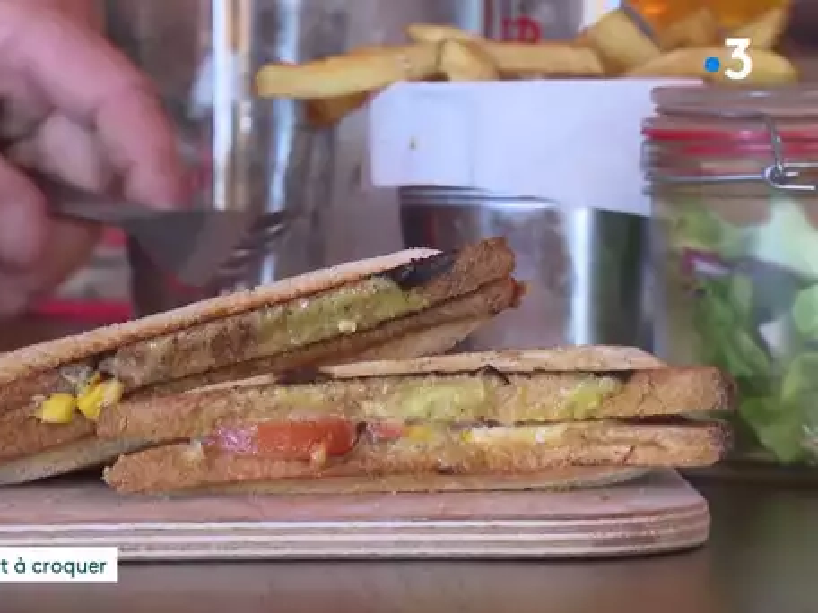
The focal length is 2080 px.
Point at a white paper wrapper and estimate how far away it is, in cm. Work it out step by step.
Pixel: (519, 137)
Endpoints: (372, 133), (641, 144)
Apparent span = sqrt((641 - 372)**2 + (144 - 133)**2) = 269 px
True span ~ 7.1 cm
Distance from the camera = focal length * true span / apparent span = 2080 * 7.1 / 269 = 54.9 cm
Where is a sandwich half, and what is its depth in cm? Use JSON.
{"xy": [183, 357], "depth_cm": 46.0}
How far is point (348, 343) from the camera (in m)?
0.470
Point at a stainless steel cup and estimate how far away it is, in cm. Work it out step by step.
Pixel: (549, 264)
Endpoints: (399, 194), (648, 312)
Apparent span = sqrt((648 - 399)**2 + (312 - 194)**2) = 276 px
True span ~ 7.4 cm
Distance from the camera = focal length * true span / apparent span = 2080 * 7.4 / 276 = 55.8 cm
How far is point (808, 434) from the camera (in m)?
0.482
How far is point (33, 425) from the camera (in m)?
0.452
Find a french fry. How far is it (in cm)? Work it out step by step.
Pixel: (348, 72)
Endpoints: (255, 86), (438, 60)
Apparent span = sqrt((438 - 255)**2 + (86 - 60)**2) = 185 px
True span ~ 5.0 cm
Distance from the camera = focal length * true span / apparent span = 2080 * 5.0 / 185 = 56.2 cm
